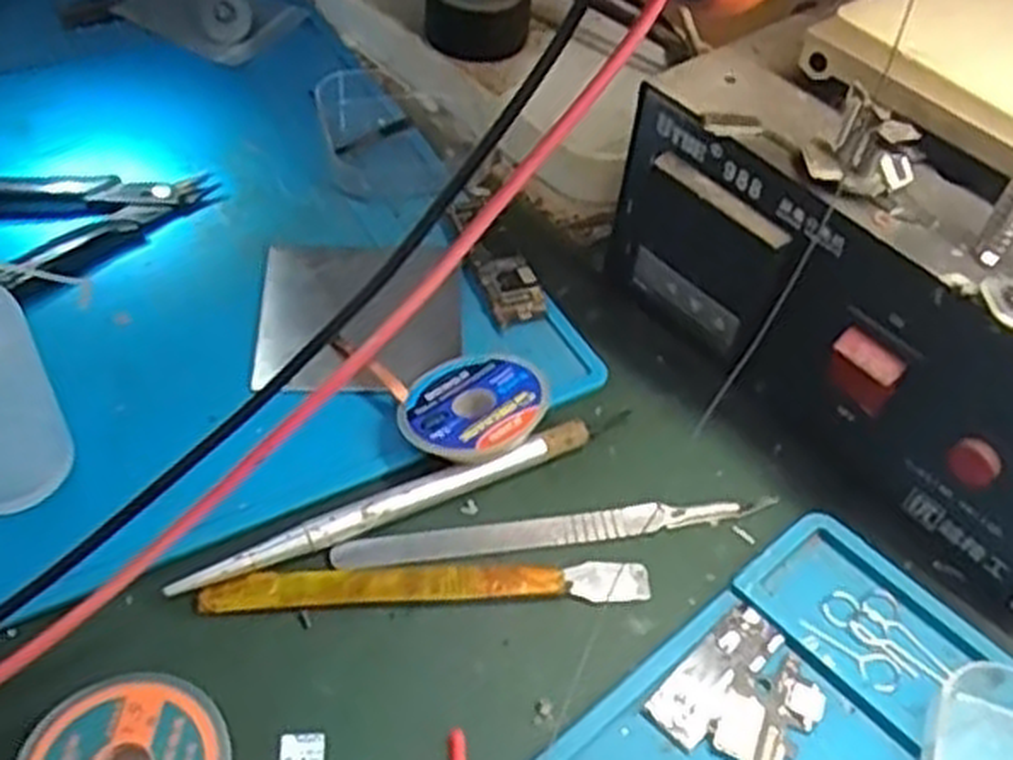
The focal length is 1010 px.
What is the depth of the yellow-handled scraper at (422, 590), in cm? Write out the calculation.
Edges: (197, 593), (650, 581)
Actual span parallel to the image plane ≈ 12.4 cm
Span in the image = √((650 − 197)² + (593 − 581)²) = 453 px
Distance = focal length × actual span / span in the image = 1010 × 12.4 / 453 = 27.6 cm
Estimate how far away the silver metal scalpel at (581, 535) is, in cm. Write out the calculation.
Edges: (328, 561), (778, 502)
Actual span parallel to the image plane ≈ 13.0 cm
Span in the image = √((778 − 328)² + (561 − 502)²) = 454 px
Distance = focal length × actual span / span in the image = 1010 × 13.0 / 454 = 28.9 cm
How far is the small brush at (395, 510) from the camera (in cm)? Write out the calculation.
Edges: (163, 595), (627, 413)
Actual span parallel to the image plane ≈ 14.4 cm
Span in the image = √((627 − 163)² + (595 − 413)²) = 498 px
Distance = focal length × actual span / span in the image = 1010 × 14.4 / 498 = 29.2 cm
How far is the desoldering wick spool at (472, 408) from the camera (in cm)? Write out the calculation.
Edges: (397, 407), (549, 407)
Actual span parallel to the image plane ≈ 4.6 cm
Span in the image = 549 − 397 = 152 px
Distance = focal length × actual span / span in the image = 1010 × 4.6 / 152 = 30.6 cm
